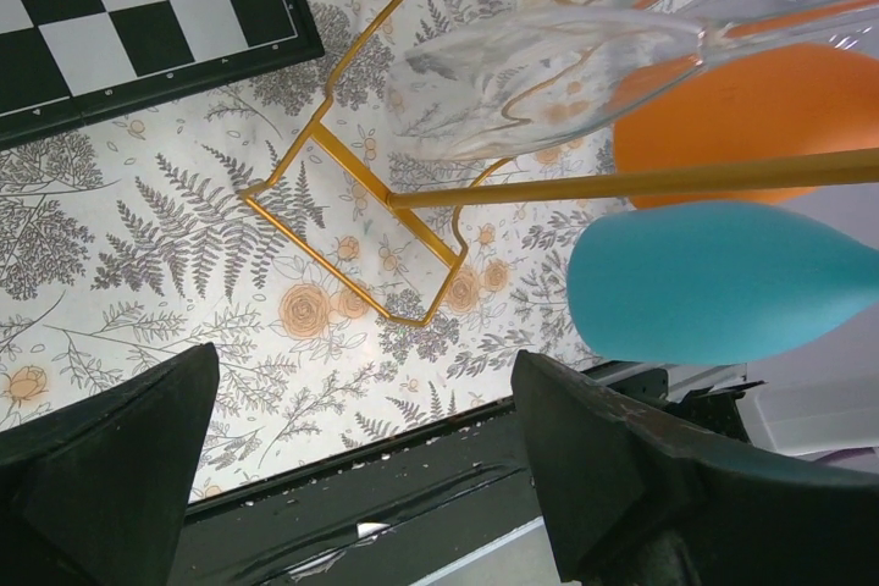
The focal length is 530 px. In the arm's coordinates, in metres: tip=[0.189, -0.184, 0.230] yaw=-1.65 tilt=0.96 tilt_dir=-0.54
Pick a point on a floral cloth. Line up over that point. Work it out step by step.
Floral cloth: pixel (67, 256)
Spot straight below the gripper: (185, 312)
Gap right in the image ~ -0.066 m
Gap up in the image ~ 0.035 m
Image right, in the arm's axes = (cos(yaw), sin(yaw)) = (cos(-1.65), sin(-1.65)) = (-0.079, -0.997)
Image up, in the arm's axes = (-sin(yaw), cos(yaw)) = (0.997, -0.079)
Move = gap right * image right + gap up * image up = -0.066 * (-0.079, -0.997) + 0.035 * (0.997, -0.079) = (0.040, 0.063) m
Goal = tip + move = (0.189, -0.184) + (0.040, 0.063) = (0.229, -0.121) m
Distance to move = sqrt(0.040**2 + 0.063**2) = 0.075 m
Lined up already (within 0.02 m)? 0.075 >= 0.02, so no
